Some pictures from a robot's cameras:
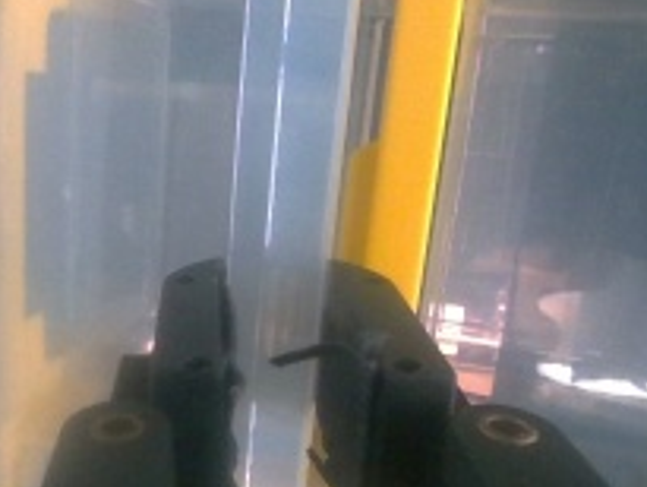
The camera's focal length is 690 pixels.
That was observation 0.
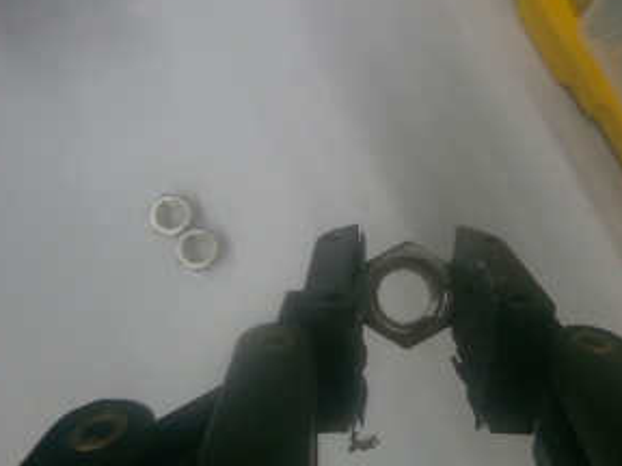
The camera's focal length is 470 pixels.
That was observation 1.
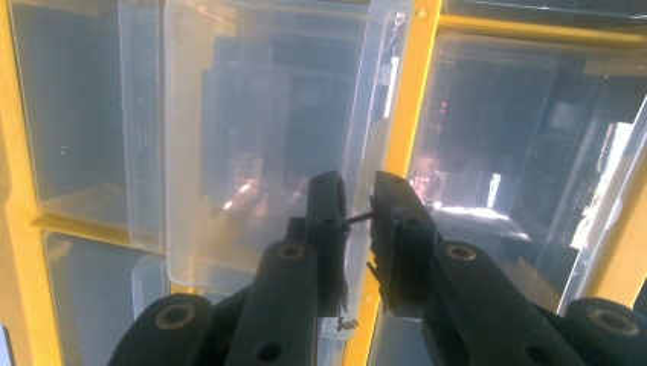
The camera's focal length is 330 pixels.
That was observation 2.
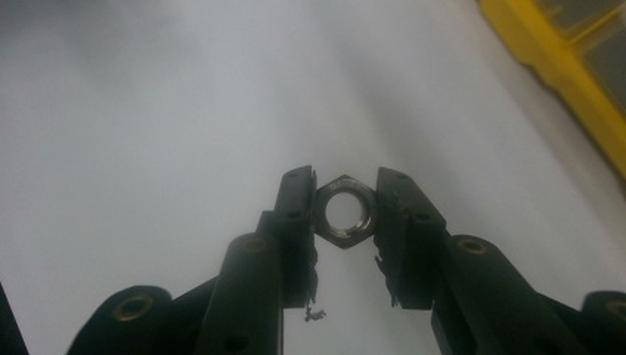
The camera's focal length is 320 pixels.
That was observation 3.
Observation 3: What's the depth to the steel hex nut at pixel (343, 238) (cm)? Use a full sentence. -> The camera sees the steel hex nut at pixel (343, 238) at a depth of 9.1 cm.
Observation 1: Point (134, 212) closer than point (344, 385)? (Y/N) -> N
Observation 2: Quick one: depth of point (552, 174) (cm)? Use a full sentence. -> Seen from the camera, point (552, 174) lies at a depth of 19.3 cm.
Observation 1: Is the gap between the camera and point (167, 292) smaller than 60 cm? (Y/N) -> Y
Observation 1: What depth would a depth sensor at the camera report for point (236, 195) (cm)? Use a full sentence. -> The camera is separated from point (236, 195) by 26.0 cm.
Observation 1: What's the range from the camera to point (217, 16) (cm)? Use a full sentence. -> The z-distance from the camera to point (217, 16) is 28.0 cm.
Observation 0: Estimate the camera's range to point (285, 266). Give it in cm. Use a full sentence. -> Point (285, 266) is at a depth of 9.5 cm.
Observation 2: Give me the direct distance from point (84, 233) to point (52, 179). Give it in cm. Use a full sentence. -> The actual distance between point (84, 233) and point (52, 179) is close to 3.7 cm.
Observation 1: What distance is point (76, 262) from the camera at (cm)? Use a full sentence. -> Measured from the camera, point (76, 262) is 25.7 cm away.
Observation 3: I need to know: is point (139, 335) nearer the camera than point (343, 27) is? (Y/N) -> Y
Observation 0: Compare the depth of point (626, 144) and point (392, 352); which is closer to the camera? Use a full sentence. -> Of point (626, 144) and point (392, 352), the lower depth value goes to point (392, 352).
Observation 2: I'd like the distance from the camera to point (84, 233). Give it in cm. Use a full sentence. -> The estimated depth of point (84, 233) from the camera is 17.7 cm.
